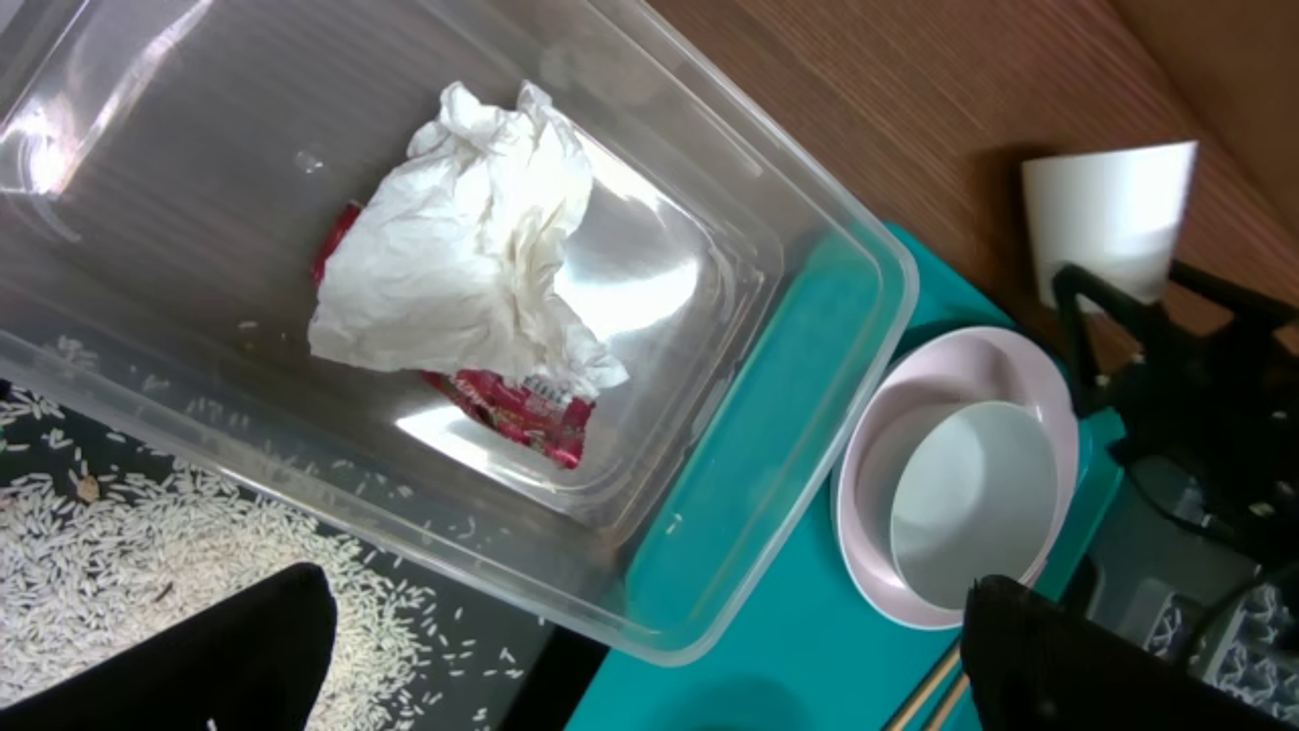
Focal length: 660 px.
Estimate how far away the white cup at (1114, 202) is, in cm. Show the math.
True span ≈ 7.3 cm
Edges: (1109, 153), (1124, 292)
Apparent span = √((1124 - 1109)² + (292 - 153)²) = 140 px
Depth = focal length · true span / apparent span = 660 · 7.3 / 140 = 34.4 cm
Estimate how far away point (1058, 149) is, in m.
0.411
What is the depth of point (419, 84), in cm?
28.0
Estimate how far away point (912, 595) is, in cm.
40.7
